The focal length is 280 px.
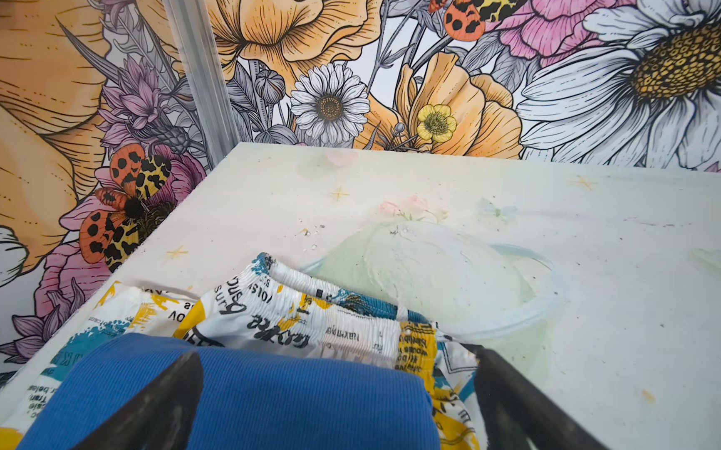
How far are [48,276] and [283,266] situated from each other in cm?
23.1

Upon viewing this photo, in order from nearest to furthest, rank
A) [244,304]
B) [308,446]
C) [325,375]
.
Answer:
[308,446]
[325,375]
[244,304]

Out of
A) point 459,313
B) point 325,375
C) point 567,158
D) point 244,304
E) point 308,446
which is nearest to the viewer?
point 308,446

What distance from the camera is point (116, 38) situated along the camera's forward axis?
0.930 ft

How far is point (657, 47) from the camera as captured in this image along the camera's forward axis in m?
0.355

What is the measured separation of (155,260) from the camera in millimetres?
279

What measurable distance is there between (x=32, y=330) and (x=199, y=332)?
208 millimetres

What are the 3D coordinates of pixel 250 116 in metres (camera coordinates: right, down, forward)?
(-0.193, -0.178, 0.466)

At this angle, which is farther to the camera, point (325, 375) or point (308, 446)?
point (325, 375)

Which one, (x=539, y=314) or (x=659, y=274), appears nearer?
(x=539, y=314)

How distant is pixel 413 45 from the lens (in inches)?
14.85

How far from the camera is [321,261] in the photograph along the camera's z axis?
0.286m

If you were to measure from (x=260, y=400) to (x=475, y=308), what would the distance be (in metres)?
0.189

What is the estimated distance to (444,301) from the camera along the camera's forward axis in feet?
0.842

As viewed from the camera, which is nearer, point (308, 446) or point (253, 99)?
point (308, 446)

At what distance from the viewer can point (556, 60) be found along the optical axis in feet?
1.219

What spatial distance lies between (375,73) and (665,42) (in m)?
0.345

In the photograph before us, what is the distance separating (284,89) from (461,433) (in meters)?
0.447

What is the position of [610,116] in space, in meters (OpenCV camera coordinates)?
(0.342, -0.141, 0.406)

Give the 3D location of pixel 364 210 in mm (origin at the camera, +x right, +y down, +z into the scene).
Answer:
(3, -18, 347)

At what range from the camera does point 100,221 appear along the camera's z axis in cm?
29.1

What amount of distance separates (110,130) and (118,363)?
273 mm

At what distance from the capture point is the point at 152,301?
0.706 feet
